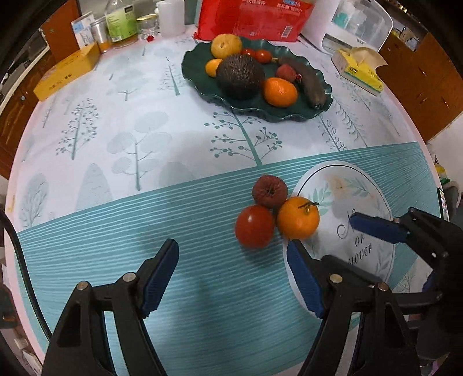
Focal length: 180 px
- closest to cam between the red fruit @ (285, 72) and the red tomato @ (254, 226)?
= red tomato
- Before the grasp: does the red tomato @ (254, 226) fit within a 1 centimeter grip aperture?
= no
